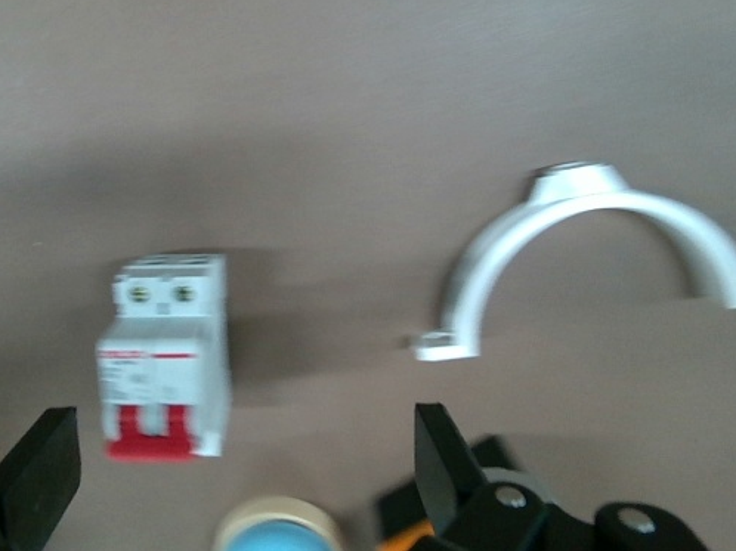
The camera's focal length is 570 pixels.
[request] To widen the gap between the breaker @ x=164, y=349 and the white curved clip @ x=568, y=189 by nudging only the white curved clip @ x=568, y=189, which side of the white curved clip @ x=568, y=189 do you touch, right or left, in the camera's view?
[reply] left
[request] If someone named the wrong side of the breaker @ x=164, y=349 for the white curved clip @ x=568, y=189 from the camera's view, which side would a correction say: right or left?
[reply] right
